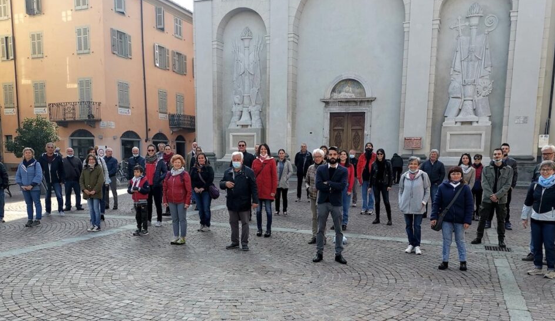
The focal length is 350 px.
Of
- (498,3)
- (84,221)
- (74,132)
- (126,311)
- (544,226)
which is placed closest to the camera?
(126,311)

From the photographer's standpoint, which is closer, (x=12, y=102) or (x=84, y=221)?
(x=84, y=221)

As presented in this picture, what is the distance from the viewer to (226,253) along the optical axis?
6.01 meters

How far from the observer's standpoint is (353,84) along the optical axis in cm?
1712

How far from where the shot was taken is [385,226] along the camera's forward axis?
811 cm

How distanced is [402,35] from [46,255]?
15.8m

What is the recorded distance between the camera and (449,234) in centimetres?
539

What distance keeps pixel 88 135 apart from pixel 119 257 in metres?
20.5

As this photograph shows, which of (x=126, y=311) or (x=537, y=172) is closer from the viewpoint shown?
(x=126, y=311)

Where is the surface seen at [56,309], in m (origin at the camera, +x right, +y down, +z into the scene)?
(-2.49, 1.68, 3.93)

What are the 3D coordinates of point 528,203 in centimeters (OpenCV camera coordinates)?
(369, 63, 524)

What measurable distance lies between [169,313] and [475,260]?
4.73m

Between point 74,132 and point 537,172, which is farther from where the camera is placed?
point 74,132

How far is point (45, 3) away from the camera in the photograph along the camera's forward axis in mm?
23326

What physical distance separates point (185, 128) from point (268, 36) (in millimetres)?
14342

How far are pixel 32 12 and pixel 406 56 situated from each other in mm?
24165

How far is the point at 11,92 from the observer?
963 inches

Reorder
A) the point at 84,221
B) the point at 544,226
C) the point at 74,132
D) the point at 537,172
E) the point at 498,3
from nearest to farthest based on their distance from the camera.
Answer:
the point at 544,226 → the point at 537,172 → the point at 84,221 → the point at 498,3 → the point at 74,132

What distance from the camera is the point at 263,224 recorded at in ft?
27.1

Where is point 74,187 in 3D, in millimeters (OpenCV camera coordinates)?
(-5736, 749, 9877)

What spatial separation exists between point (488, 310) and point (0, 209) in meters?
10.2

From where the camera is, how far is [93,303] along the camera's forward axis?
4096 millimetres

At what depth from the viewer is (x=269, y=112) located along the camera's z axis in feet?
58.6
